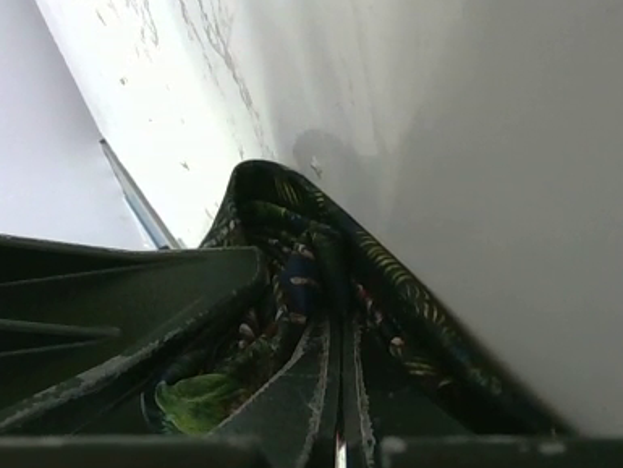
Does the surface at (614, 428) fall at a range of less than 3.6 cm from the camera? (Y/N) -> N
